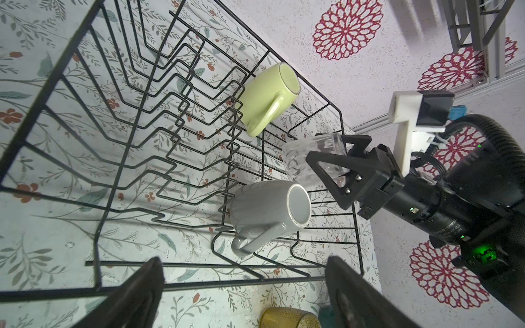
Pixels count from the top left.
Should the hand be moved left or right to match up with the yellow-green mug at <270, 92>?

right

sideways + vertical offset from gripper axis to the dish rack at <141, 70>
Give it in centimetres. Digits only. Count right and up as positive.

[-16.2, 8.0]

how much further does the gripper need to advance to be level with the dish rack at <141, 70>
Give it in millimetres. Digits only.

241

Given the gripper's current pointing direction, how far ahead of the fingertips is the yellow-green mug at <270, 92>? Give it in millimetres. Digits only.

247

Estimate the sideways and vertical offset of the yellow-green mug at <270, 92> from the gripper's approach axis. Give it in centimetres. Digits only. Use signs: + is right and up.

[3.4, 4.9]

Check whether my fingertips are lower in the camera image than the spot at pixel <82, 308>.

no

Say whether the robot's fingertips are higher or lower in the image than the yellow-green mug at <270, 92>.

lower

